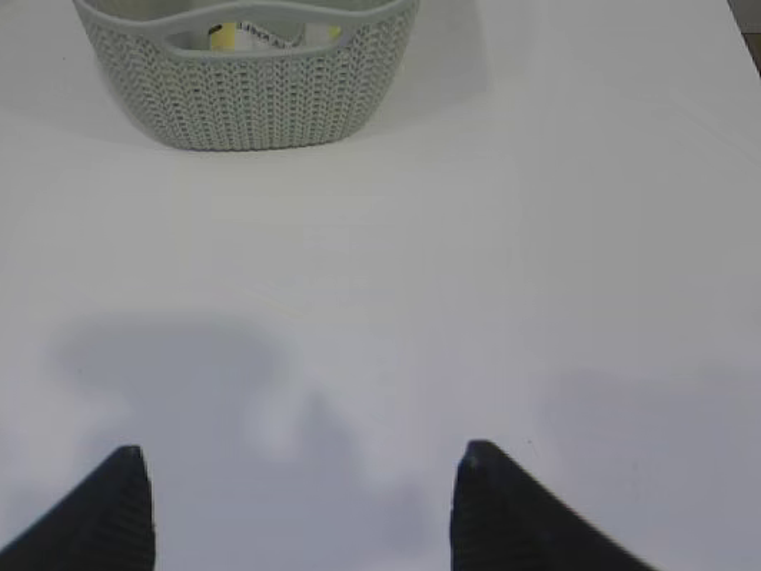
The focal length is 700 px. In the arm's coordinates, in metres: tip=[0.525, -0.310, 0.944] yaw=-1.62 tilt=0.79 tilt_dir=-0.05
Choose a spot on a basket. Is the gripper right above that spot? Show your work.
Basket: at (203, 99)
Spot straight below the gripper: (295, 530)
Gap right in the picture ≈ -0.038 m
Gap up in the picture ≈ 0.180 m
Picture right, in the arm's axes = (cos(yaw), sin(yaw)) = (cos(-1.62), sin(-1.62)) = (-0.049, -0.999)
Picture up, in the arm's axes = (-sin(yaw), cos(yaw)) = (0.999, -0.049)
Move = gap right × picture right + gap up × picture up = -0.038 × (-0.049, -0.999) + 0.180 × (0.999, -0.049) = (0.182, 0.029) m
Target = tip + move = (0.525, -0.310) + (0.182, 0.029) = (0.707, -0.281) m
Length of the move = √(0.182² + 0.029²) = 0.184 m
Lined up (within 0.02 m)? 0.184 ≥ 0.02, so no
